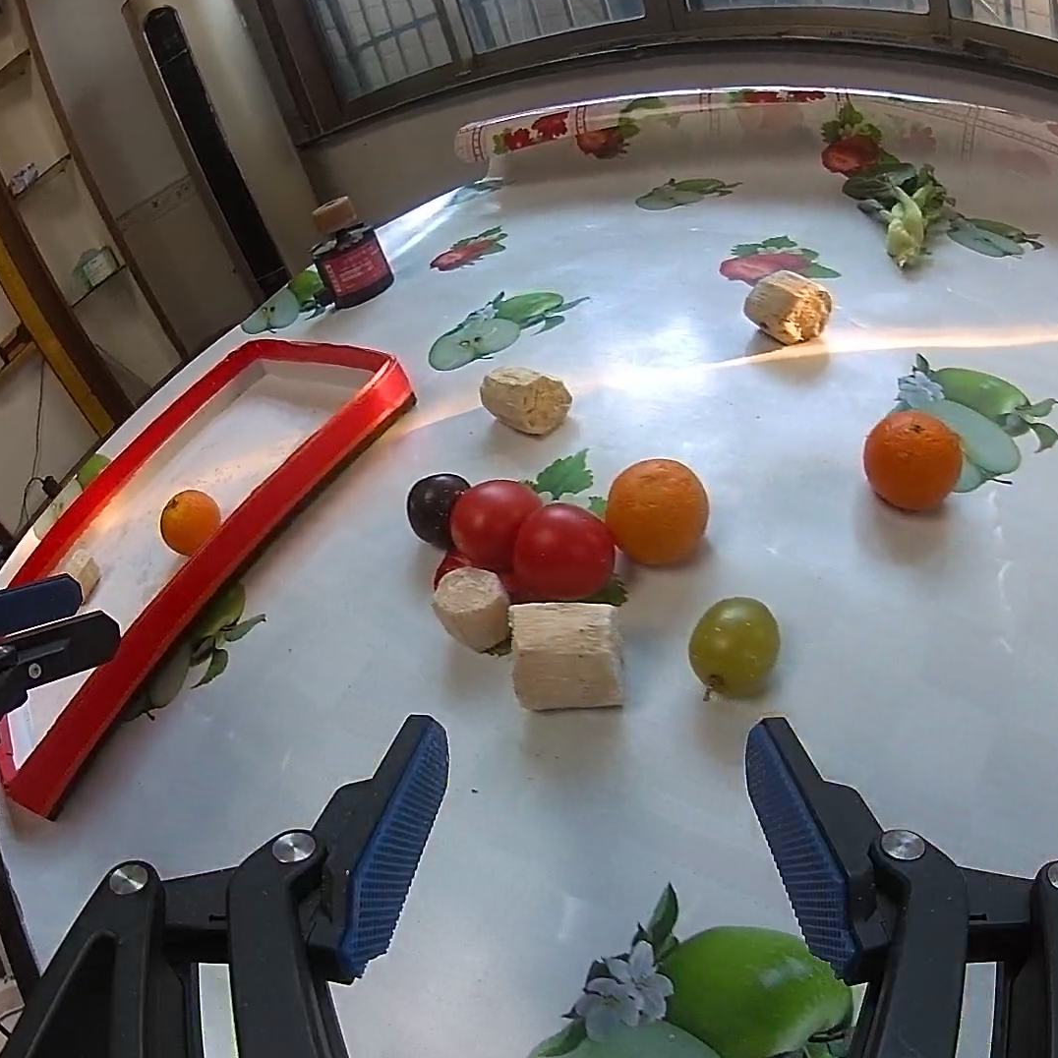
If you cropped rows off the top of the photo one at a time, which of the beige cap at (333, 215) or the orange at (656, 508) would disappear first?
the beige cap
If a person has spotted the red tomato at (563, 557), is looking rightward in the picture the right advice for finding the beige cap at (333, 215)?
no
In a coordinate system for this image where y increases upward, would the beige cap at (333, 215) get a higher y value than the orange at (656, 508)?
yes
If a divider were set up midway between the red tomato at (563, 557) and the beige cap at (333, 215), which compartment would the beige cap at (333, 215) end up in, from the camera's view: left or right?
left
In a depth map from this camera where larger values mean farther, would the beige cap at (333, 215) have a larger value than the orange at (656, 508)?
yes
